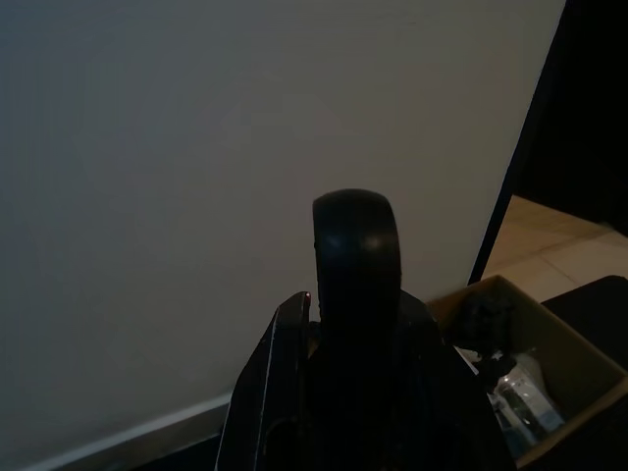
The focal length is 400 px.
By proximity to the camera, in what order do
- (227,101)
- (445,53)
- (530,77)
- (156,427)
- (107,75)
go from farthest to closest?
(156,427)
(530,77)
(445,53)
(227,101)
(107,75)

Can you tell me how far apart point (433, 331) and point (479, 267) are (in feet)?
2.460

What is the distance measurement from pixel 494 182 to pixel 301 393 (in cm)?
64.8

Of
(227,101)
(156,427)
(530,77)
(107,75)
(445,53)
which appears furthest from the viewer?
(156,427)

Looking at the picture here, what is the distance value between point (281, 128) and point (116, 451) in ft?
1.854

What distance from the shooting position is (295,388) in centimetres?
6.6

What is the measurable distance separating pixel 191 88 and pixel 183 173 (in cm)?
8.9

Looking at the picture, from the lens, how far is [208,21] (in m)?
0.342

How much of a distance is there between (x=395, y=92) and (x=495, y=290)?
1.694ft

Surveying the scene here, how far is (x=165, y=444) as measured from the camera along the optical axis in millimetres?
654

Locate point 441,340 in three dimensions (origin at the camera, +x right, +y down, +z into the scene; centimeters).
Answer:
(2.5, 2.2, 7.9)

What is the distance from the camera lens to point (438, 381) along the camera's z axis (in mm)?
67

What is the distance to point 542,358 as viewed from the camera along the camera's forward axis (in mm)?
742

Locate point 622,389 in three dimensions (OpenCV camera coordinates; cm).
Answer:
(47.9, 24.6, 61.2)

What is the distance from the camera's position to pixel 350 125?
1.510ft

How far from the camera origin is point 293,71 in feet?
1.303

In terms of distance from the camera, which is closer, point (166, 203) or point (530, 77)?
point (166, 203)

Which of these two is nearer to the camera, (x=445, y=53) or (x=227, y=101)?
(x=227, y=101)

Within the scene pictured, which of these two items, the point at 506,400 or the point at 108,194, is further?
the point at 506,400

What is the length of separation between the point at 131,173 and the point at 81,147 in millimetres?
49

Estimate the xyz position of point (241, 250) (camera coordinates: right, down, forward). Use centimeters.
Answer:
(-9.2, 2.5, 50.2)

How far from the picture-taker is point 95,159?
0.372 meters

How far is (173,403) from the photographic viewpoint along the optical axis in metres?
0.623
